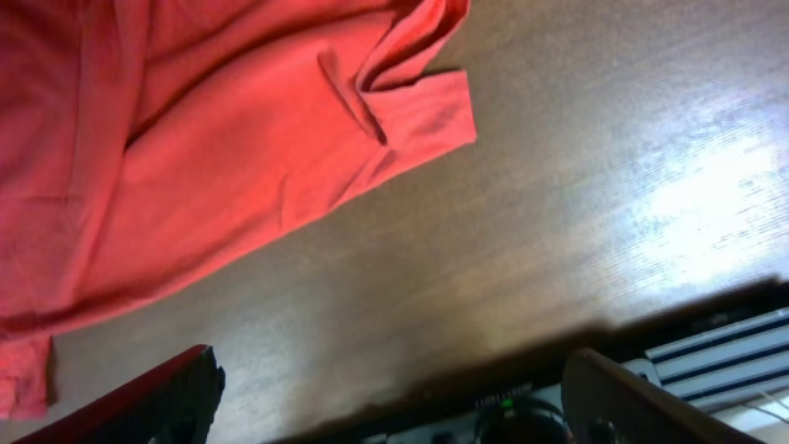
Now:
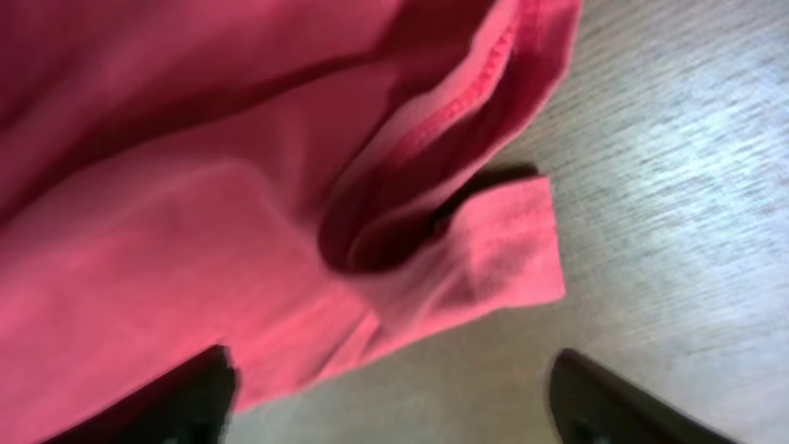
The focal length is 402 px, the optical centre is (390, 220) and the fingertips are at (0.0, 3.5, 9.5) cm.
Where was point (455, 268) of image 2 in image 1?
[421, 113]
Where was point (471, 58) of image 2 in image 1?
out of view
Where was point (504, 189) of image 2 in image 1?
[444, 76]
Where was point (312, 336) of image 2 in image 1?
[341, 171]
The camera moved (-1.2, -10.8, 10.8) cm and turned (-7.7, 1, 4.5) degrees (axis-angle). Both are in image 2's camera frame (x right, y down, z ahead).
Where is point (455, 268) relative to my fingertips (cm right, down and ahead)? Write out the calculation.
Match in image 1: (421, 113)
Lens distortion: small
Without the rotation = (421, 113) rotated by (7.7, -1, -4.5) degrees = (404, 51)
Parallax in y = 51 − 268 = -217 px
Pixels from centre = 51 − 220 = -169 px
Depth = (focal length × move down − pixels from centre × move ahead) / parallax = (402 × (-10.8) − (-169) × 10.8) / (-217) = (-4341.6 − (-1825.2)) / (-217) = -2516.4 / (-217) = 11.6 cm
Right of the camera = (x − centre x) × depth / focal length = (455 − 390) × 11.6 / 402 = 1.9 cm
Down from the camera = (y − centre y) × depth / focal length = (268 − 220) × 11.6 / 402 = 1.4 cm
From the fingertips = (right, down, depth) − fingertips = (1.9, 1.4, 11.6) − (0.0, 3.5, 9.5) = (1.9, -2.1, 2.1) cm
Between the fingers? no
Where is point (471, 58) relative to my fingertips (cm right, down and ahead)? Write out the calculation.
Match in image 1: out of view, so can't triangulate
Depth ≈ 8.1 cm
Right of the camera = (x − centre x) × depth / focal length = (471 − 390) × 8.1 / 402 = 1.6 cm
Down from the camera = (y − centre y) × depth / focal length = (58 − 220) × 8.1 / 402 = -3.3 cm
From the fingertips = (right, down, depth) − fingertips = (1.6, -3.3, 8.1) − (0.0, 3.5, 9.5) = (1.6, -6.8, -1.4) cm
Between the fingers? no
